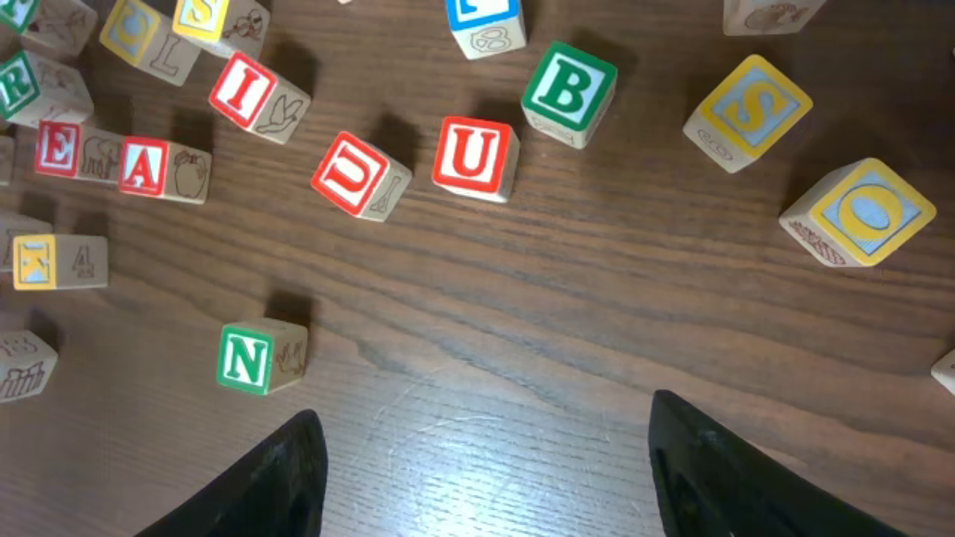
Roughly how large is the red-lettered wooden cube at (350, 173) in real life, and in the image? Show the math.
True size ≈ 4.0 cm
Edges: (324, 157), (398, 202)
Size in the image = √((398 − 324)² + (202 − 157)²) = 87 px
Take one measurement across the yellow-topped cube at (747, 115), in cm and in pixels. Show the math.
True size ≈ 3.0 cm
Edges: (719, 87), (775, 143)
Size in the image = √((775 − 719)² + (143 − 87)²) = 79 px
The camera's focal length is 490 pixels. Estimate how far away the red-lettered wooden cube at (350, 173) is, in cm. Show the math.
Depth = focal length × true size ÷ size in the image = 490 × 4.0 ÷ 87 = 22.5 cm
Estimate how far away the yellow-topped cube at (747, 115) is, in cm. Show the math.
Depth = focal length × true size ÷ size in the image = 490 × 3.0 ÷ 79 = 18.6 cm
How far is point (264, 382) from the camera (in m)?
0.229
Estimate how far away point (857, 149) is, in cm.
19.9
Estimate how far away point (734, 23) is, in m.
0.199
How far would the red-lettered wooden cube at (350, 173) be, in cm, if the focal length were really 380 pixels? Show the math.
Depth = focal length × true size ÷ size in the image = 380 × 4.0 ÷ 87 = 17.5 cm
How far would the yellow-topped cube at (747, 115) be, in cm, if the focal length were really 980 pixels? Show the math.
Depth = focal length × true size ÷ size in the image = 980 × 3.0 ÷ 79 = 37.2 cm
